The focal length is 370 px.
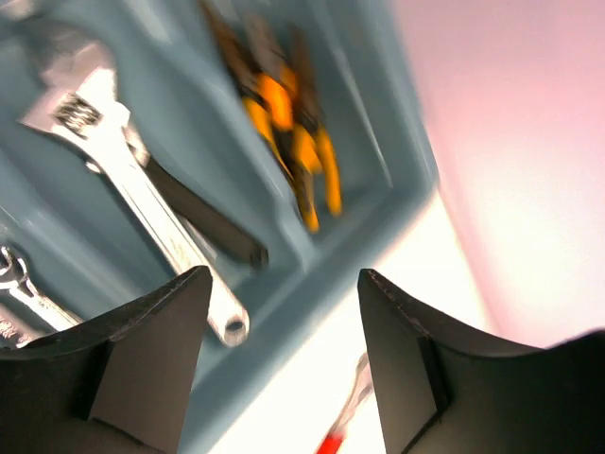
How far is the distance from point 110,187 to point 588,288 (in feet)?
1.76

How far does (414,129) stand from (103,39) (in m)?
0.23

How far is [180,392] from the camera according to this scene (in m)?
0.11

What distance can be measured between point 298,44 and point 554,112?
23.1 cm

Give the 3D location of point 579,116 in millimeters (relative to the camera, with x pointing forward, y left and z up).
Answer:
(309, -237, 98)

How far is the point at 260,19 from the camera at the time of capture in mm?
267

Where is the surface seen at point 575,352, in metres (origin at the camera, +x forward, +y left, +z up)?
(0.039, -0.030, -0.013)

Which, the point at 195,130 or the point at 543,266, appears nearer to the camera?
the point at 195,130

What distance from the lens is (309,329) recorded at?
0.936 feet

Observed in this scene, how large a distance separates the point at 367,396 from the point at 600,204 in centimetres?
35.2

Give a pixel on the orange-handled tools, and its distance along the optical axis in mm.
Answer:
[284,123], 292 mm

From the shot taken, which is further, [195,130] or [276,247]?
[276,247]

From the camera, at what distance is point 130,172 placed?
0.768 ft

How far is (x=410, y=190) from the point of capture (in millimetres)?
334

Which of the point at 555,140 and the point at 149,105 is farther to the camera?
the point at 555,140

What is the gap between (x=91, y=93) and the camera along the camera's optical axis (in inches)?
8.52

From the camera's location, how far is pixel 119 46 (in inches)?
8.72

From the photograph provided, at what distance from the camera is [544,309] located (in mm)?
546
